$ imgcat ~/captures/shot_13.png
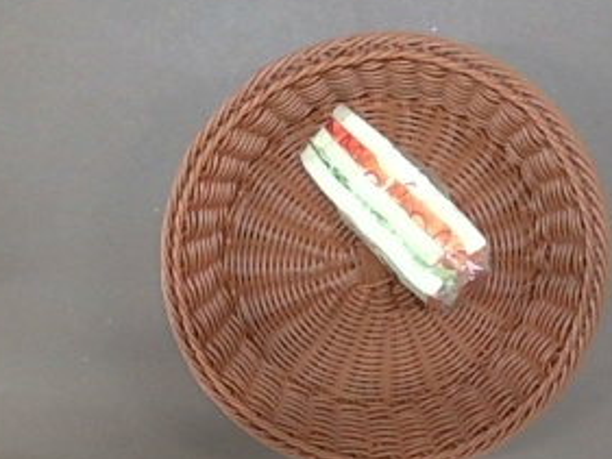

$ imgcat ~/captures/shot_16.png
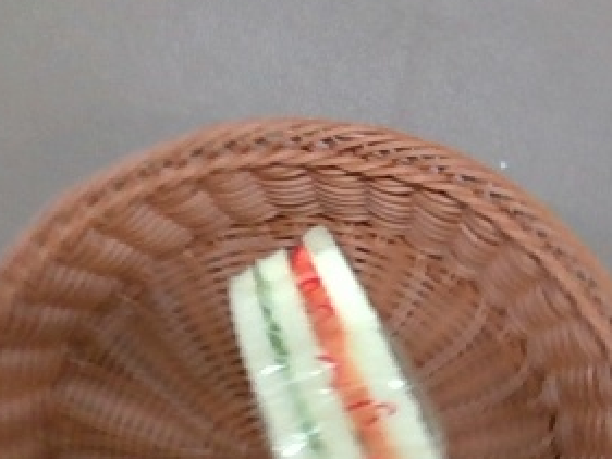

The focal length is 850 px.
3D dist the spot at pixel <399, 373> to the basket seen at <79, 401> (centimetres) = 15.6
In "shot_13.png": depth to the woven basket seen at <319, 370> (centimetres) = 60.7
